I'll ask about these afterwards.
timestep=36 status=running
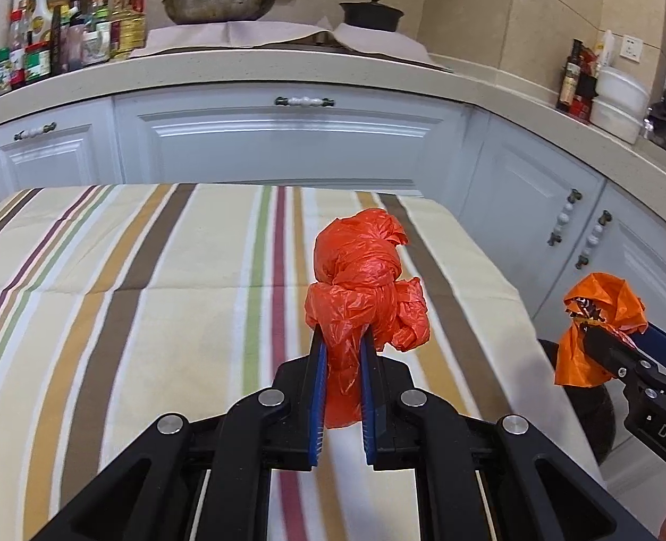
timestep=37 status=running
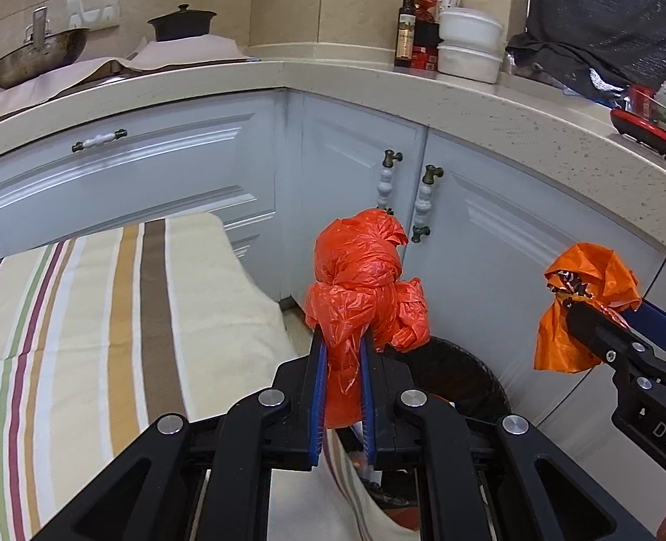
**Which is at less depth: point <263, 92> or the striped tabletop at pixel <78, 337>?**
The striped tabletop at pixel <78, 337>

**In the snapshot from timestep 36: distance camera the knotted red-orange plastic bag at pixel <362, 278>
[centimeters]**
12.6cm

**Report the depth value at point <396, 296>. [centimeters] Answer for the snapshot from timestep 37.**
13.6cm

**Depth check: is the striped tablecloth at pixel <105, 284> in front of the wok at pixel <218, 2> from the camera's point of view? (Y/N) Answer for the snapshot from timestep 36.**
Y

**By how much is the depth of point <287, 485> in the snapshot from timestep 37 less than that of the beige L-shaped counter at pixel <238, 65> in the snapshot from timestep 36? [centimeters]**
33.5cm

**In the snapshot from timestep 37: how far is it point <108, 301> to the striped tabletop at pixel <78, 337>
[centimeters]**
5.1cm

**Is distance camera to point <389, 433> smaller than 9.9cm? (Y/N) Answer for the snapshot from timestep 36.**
Y

